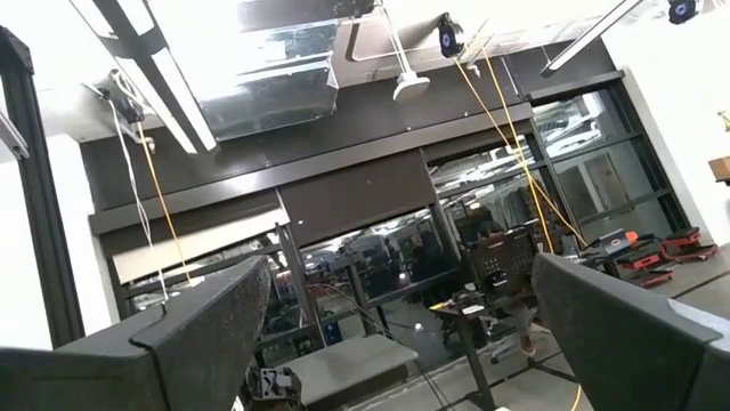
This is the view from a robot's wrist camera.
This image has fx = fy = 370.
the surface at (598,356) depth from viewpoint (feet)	0.3
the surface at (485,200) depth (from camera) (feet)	13.8
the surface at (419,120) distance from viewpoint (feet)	13.6
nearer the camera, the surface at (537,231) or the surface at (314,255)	surface at (537,231)
